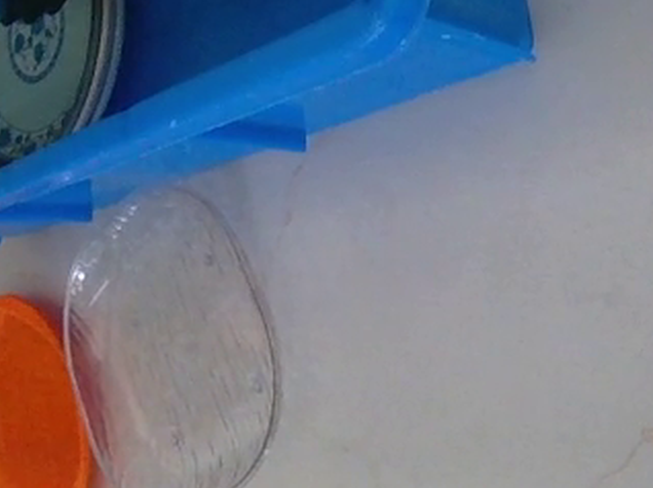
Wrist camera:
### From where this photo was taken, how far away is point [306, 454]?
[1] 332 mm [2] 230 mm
[1] 332 mm

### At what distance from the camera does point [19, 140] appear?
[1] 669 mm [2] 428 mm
[2] 428 mm

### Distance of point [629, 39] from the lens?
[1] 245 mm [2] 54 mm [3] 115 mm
[1] 245 mm

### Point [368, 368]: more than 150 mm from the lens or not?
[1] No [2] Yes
[2] Yes

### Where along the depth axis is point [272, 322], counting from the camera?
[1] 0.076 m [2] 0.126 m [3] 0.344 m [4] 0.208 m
[3] 0.344 m

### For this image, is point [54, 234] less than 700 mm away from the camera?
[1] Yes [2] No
[1] Yes

